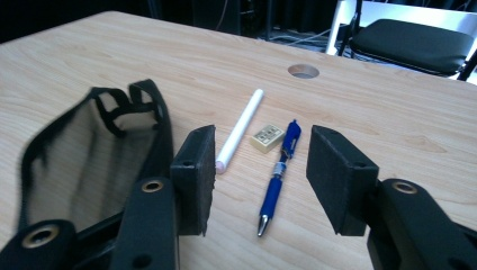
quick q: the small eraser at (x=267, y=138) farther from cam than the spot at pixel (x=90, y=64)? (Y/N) N
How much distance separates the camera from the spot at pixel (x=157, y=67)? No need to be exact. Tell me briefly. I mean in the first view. Its depth is about 406 mm.
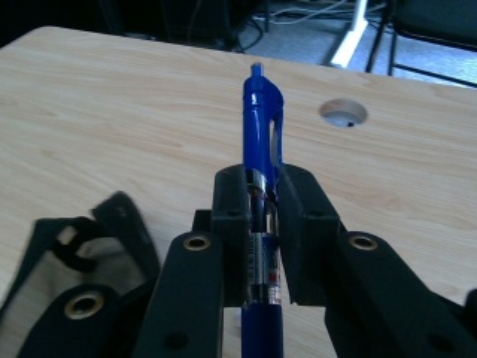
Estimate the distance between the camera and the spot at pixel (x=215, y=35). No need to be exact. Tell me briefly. 1489 mm.
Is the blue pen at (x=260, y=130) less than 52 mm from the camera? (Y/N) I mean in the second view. N
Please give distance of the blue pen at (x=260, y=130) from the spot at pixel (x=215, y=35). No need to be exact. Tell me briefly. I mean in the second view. About 1526 mm, straight-line.
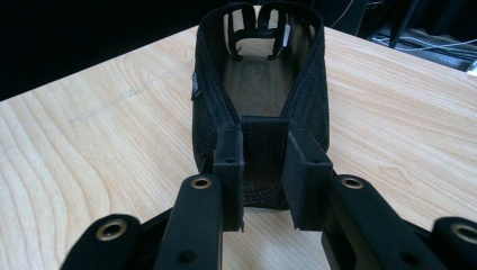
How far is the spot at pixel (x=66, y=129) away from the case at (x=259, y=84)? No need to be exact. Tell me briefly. Close to 181 mm.
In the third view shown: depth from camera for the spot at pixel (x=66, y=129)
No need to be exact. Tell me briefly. Roughly 212 mm from the viewpoint.
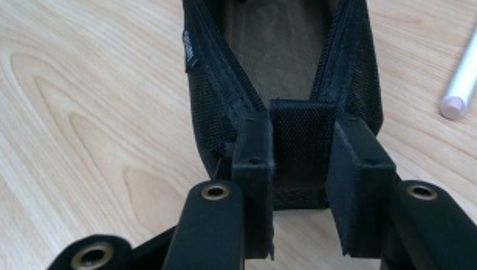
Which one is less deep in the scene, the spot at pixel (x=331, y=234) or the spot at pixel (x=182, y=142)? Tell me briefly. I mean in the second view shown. The spot at pixel (x=331, y=234).
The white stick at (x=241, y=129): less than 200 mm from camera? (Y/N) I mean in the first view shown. N
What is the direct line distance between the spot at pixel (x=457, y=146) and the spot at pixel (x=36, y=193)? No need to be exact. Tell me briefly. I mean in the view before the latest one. They're about 319 mm apart.
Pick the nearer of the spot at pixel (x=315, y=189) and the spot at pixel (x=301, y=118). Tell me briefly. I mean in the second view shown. I'd say the spot at pixel (x=315, y=189).
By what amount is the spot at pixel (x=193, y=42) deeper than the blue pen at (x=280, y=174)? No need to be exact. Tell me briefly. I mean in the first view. Approximately 259 mm.
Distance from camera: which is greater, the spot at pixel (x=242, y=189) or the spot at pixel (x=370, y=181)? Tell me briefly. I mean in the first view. The spot at pixel (x=242, y=189), I'd say.
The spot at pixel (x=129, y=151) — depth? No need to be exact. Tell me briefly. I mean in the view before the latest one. Estimated at 194 mm.
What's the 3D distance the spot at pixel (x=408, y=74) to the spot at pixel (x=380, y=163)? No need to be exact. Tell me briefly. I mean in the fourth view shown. 165 mm or so.
